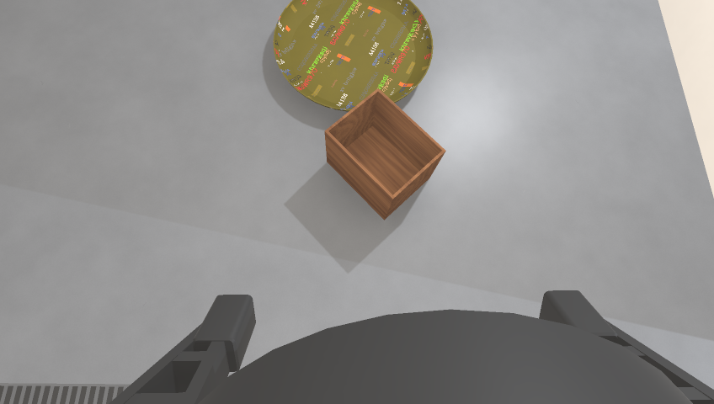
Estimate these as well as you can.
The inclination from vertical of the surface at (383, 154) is 90 deg.
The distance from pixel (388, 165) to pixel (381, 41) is 131 mm.
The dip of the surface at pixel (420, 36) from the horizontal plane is 43 deg.
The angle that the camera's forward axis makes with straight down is 18 deg.
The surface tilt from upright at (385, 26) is 90 deg.
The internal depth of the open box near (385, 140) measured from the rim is 55 mm.
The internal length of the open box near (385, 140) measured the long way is 69 mm.
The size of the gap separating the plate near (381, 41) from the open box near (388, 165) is 4 mm.
